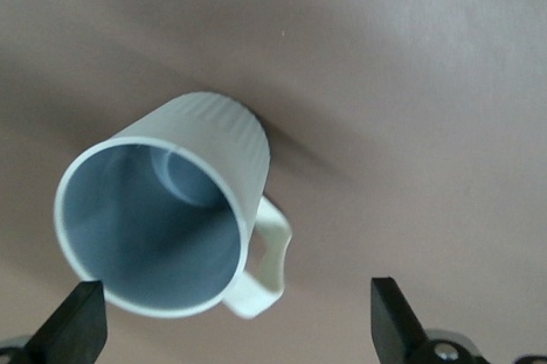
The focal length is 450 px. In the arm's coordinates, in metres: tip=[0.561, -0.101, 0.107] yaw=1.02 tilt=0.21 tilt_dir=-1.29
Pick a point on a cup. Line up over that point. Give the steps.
Cup: pixel (161, 205)
Where the gripper would land: (257, 228)
Gap right in the picture ~ -0.065 m
Gap up in the picture ~ -0.018 m (measured parallel to the ground, though from here the point appears above the landing spot)
Picture right, in the arm's axes = (cos(yaw), sin(yaw)) = (cos(1.02), sin(1.02)) = (0.523, 0.852)
Picture up, in the arm's axes = (-sin(yaw), cos(yaw)) = (-0.852, 0.523)
Move = gap right * picture right + gap up * picture up = -0.065 * (0.523, 0.852) + (-0.018) * (-0.852, 0.523) = (-0.019, -0.065) m
New position = tip + move = (0.561, -0.101) + (-0.019, -0.065) = (0.542, -0.166) m
Length of the move = sqrt((-0.019)**2 + (-0.065)**2) = 0.068 m
Already lined up (within 0.02 m)? 0.068 >= 0.02, so no
